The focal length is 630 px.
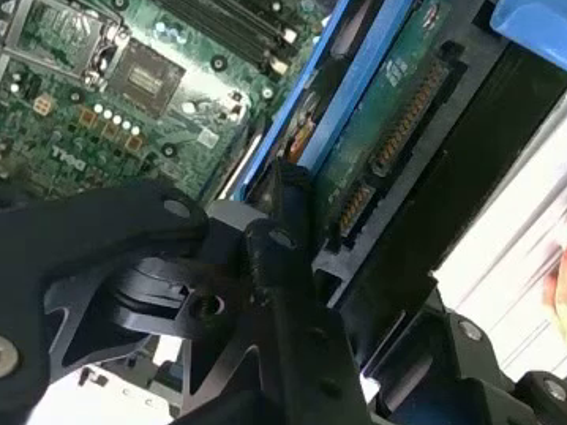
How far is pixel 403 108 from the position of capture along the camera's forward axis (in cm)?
12.0

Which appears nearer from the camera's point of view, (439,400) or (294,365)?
(294,365)

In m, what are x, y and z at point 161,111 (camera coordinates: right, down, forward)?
(-0.086, -0.071, 0.455)

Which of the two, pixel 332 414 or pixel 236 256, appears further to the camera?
pixel 236 256

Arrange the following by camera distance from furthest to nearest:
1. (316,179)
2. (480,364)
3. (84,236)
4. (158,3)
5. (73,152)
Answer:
(73,152), (158,3), (316,179), (480,364), (84,236)

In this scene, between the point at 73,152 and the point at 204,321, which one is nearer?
the point at 204,321

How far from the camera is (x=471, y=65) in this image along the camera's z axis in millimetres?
112

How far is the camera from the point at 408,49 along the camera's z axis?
0.434 ft

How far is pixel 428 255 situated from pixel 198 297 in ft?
0.155

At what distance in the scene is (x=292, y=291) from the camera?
10.4 cm

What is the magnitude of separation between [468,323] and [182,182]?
373mm

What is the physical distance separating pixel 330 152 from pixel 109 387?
269mm

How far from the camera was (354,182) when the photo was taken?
129 millimetres

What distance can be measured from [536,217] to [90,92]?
35.5 cm

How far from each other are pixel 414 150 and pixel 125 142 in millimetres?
378

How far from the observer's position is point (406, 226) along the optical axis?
12.5 centimetres

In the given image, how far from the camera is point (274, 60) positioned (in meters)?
0.423

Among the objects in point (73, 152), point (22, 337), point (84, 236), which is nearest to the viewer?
point (22, 337)

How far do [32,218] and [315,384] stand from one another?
0.155 ft

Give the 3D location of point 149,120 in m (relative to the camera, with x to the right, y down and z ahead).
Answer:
(-0.096, -0.065, 0.460)

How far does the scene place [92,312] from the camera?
105mm

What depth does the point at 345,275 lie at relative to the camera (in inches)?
5.12

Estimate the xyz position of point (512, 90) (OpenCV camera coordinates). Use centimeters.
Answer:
(4.0, -2.1, 11.1)
